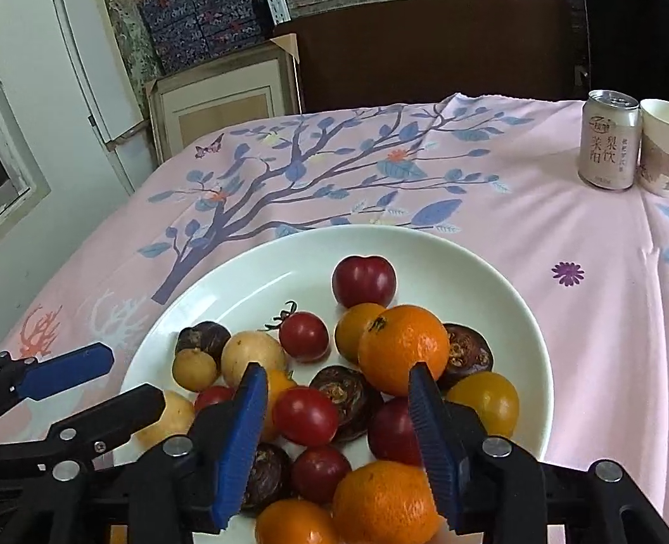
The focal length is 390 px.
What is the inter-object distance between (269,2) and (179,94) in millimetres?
474

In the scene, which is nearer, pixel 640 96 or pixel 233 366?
pixel 233 366

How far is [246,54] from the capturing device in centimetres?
111.7

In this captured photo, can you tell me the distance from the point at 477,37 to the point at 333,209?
86.1 centimetres

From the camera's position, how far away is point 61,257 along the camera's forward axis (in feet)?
3.66

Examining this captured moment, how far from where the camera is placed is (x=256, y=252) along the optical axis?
296mm

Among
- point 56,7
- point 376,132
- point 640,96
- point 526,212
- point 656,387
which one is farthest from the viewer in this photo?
point 56,7

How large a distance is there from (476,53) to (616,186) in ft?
2.66

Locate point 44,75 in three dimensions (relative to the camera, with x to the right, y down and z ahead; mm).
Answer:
(-993, -669, 929)

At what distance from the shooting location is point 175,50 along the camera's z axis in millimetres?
1285

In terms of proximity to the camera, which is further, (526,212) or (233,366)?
(526,212)

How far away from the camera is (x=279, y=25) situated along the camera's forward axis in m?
1.05

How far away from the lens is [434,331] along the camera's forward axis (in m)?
0.17

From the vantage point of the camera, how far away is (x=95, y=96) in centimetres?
114.2

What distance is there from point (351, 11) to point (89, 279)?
1018mm

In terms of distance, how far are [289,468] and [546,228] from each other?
0.27m

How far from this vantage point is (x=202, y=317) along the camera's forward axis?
27.5 cm

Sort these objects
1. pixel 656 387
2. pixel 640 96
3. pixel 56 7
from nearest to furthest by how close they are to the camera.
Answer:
pixel 656 387
pixel 640 96
pixel 56 7

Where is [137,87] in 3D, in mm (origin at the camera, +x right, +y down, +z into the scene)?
(-792, -737, 1295)

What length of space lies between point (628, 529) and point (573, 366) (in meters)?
0.17

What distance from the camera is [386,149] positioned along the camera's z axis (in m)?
0.46

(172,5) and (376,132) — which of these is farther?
(172,5)

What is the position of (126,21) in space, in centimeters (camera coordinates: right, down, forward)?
(-82.6, -98.8, 114.8)
